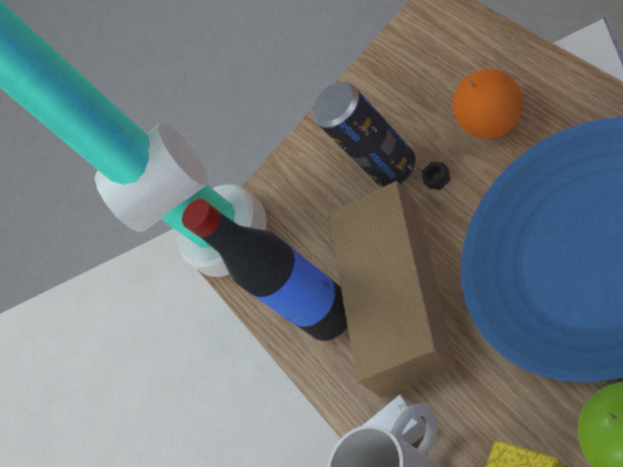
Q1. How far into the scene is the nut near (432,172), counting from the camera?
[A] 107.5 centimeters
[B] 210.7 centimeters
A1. A

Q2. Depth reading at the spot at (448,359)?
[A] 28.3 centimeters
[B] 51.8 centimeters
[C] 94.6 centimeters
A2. C

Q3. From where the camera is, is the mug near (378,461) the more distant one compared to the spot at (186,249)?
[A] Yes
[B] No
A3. B

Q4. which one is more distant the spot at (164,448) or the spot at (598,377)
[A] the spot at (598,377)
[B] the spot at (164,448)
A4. B

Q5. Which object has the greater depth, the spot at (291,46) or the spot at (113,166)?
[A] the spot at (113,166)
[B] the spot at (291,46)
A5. B

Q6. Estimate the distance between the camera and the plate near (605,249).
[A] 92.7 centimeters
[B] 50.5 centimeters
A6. A

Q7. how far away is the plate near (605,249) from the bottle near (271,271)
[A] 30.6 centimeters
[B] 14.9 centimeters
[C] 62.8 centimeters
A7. A

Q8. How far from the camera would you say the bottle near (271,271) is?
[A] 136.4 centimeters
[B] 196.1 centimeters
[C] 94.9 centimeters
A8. C

